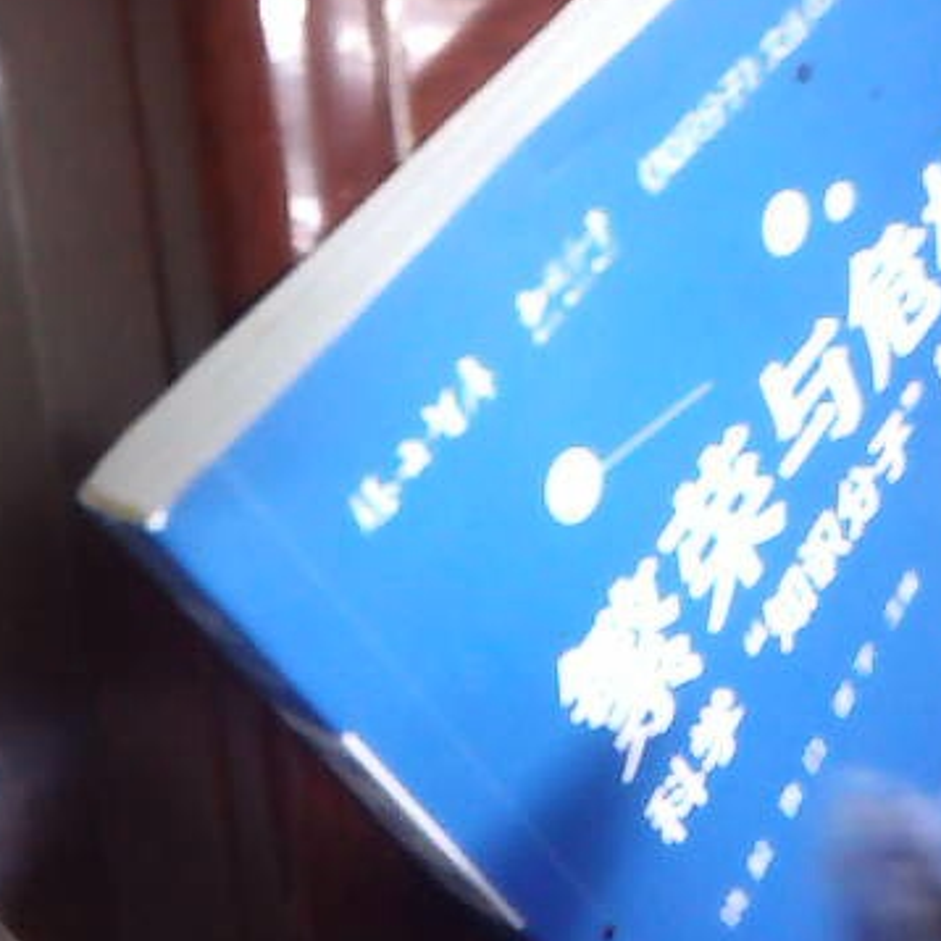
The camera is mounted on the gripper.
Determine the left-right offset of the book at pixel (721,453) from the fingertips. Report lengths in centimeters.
Right 3.1 centimeters.
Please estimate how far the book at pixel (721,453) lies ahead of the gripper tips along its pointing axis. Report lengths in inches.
1.9 inches.
